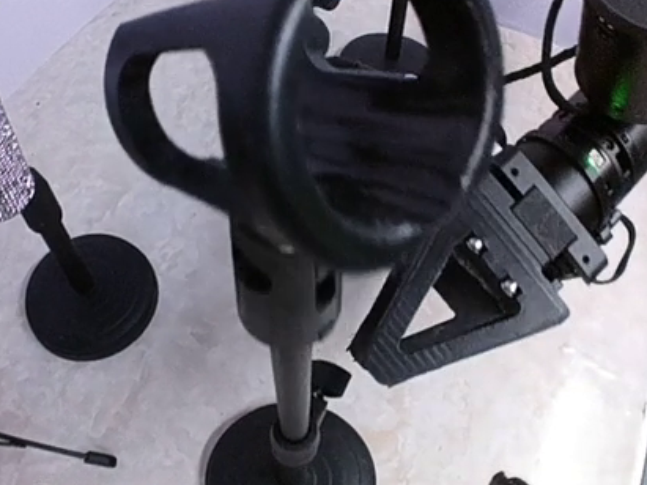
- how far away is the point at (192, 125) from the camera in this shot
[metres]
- 0.531 metres
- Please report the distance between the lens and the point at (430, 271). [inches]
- 8.8 inches
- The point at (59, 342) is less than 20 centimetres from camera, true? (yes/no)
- No
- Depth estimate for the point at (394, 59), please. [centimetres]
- 57.9 centimetres
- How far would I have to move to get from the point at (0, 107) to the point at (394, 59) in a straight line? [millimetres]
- 453 millimetres
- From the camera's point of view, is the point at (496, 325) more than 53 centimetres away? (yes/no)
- No
